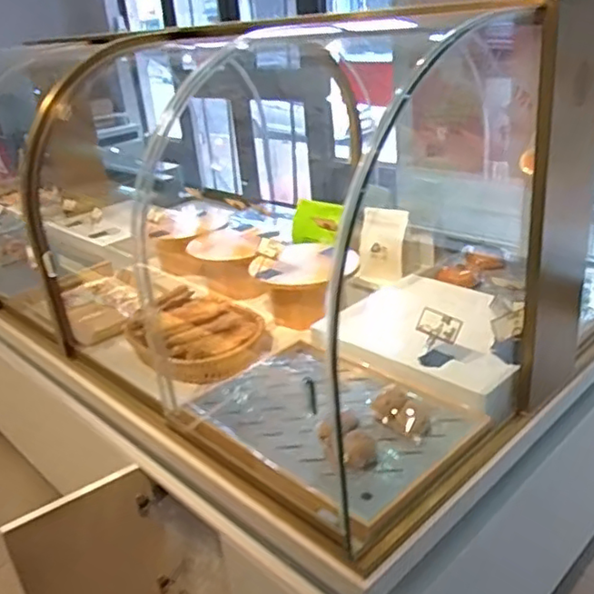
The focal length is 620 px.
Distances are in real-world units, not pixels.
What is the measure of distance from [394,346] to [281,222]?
95.0 centimetres

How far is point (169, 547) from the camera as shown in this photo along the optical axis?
147.7cm

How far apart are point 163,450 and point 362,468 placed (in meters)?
0.61

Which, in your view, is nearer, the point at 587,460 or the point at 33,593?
the point at 33,593

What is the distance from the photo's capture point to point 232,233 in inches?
73.98

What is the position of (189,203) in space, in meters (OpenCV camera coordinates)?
(-0.498, -0.431, 2.885)

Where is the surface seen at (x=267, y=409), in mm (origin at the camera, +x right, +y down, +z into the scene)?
(-58, 222, 1231)

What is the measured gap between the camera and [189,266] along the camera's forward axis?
2.02 meters

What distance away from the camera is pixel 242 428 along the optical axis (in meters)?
1.22

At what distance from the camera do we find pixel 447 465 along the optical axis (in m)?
1.05

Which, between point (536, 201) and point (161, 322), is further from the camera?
point (161, 322)

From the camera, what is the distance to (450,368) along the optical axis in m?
1.21

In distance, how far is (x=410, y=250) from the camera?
1.83 meters

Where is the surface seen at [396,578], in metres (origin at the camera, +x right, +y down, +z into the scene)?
(0.151, 0.428, 0.949)

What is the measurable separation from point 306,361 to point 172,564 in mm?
617

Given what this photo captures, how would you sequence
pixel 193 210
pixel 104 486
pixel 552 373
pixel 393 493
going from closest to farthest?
pixel 393 493, pixel 552 373, pixel 104 486, pixel 193 210

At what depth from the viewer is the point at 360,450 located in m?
1.04

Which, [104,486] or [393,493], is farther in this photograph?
[104,486]

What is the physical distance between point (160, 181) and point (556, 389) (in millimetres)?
1892

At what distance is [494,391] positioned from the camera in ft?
3.77

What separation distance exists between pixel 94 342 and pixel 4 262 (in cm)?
65.6

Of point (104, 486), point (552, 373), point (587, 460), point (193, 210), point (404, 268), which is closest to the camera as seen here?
point (552, 373)

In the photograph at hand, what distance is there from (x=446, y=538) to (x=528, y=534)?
0.36 meters
